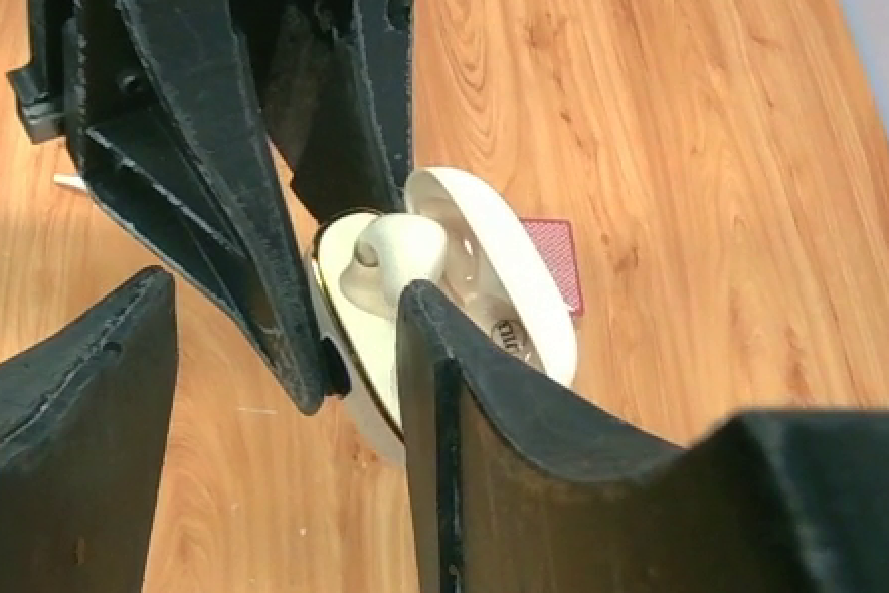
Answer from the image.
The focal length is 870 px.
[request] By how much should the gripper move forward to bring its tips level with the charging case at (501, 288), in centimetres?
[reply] About 0.5 cm
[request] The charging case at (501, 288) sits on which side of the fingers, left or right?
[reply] Right
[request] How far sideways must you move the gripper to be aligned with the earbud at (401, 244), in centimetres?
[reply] Right by 2.1 cm
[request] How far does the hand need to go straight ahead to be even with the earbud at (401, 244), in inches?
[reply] About 0.6 in
